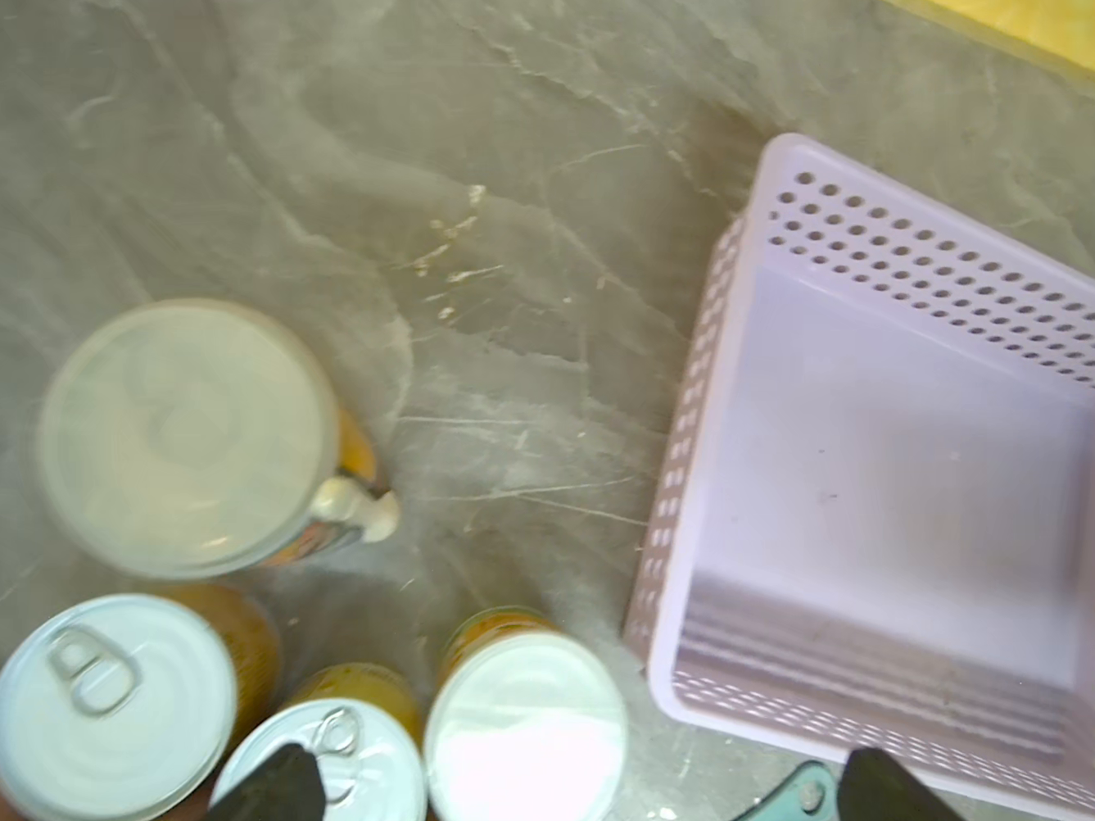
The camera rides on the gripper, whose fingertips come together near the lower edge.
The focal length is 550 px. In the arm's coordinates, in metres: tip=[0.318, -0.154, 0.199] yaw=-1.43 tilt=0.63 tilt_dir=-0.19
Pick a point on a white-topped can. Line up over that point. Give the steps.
White-topped can: pixel (111, 697)
Where the gripper would land: (502, 653)
Error right in the picture ≈ -0.135 m
Error up in the picture ≈ -0.013 m
Picture right, in the arm's axes = (cos(yaw), sin(yaw)) = (cos(-1.43), sin(-1.43)) = (0.140, -0.990)
Picture up, in the arm's axes = (-sin(yaw), cos(yaw)) = (0.990, 0.140)
Move = error right × picture right + error up × picture up = -0.135 × (0.140, -0.990) + (-0.013) × (0.990, 0.140) = (-0.032, 0.132) m
Goal = tip + move = (0.318, -0.154) + (-0.032, 0.132) = (0.286, -0.022) m
Length of the move = √((-0.032)² + 0.132²) = 0.136 m
Already lined up (within 0.02 m)? 0.136 ≥ 0.02, so no
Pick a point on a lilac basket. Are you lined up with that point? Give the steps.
Lilac basket: pixel (969, 469)
Where the gripper would land: (502, 653)
Error right in the picture ≈ 0.313 m
Error up in the picture ≈ 0.081 m
Picture right, in the arm's axes = (cos(yaw), sin(yaw)) = (cos(-1.43), sin(-1.43)) = (0.140, -0.990)
Picture up, in the arm's axes = (-sin(yaw), cos(yaw)) = (0.990, 0.140)
Move = error right × picture right + error up × picture up = 0.313 × (0.140, -0.990) + 0.081 × (0.990, 0.140) = (0.124, -0.299) m
Goal = tip + move = (0.318, -0.154) + (0.124, -0.299) = (0.442, -0.453) m
Length of the move = √(0.124² + (-0.299)²) = 0.324 m
Lined up (within 0.02 m)? 0.324 ≥ 0.02, so no
